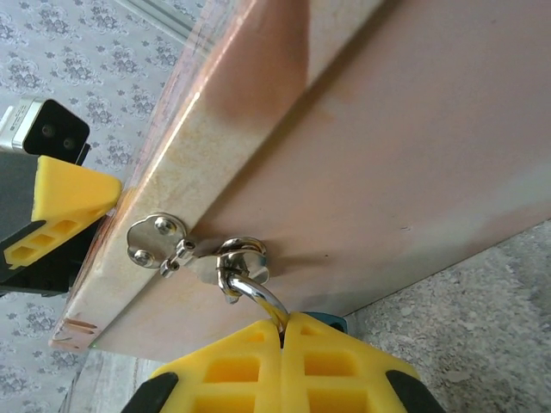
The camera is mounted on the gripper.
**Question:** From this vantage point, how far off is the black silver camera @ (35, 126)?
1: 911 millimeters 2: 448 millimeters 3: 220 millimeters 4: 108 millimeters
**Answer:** 3: 220 millimeters

